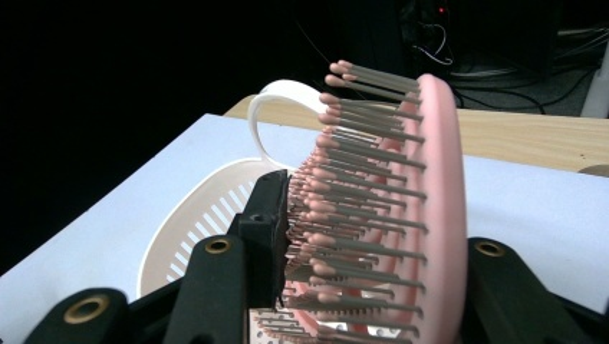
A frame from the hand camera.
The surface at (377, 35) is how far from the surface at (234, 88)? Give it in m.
0.585
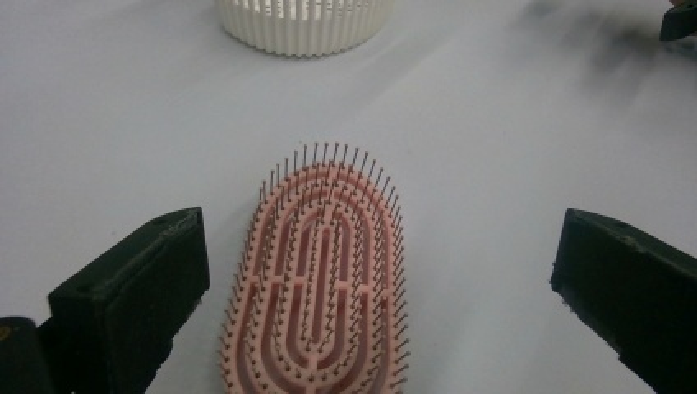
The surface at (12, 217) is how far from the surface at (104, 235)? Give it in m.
0.044
